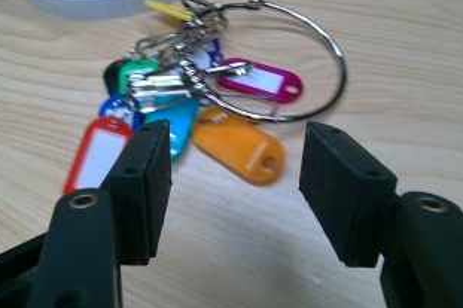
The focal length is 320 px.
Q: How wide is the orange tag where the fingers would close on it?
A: 2.2 cm.
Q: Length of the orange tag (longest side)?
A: 4.6 cm.
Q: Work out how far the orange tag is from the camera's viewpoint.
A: 14.8 cm.
